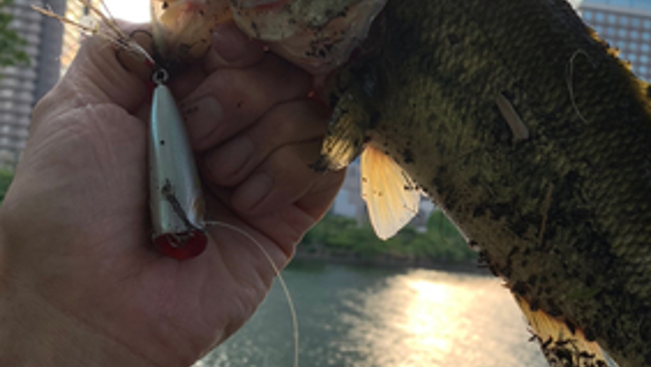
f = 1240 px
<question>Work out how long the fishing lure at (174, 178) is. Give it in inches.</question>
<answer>3 in or so.</answer>
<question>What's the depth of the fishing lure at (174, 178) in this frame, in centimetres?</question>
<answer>About 43 cm.</answer>
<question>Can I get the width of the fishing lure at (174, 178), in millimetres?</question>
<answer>Probably around 17 mm.</answer>
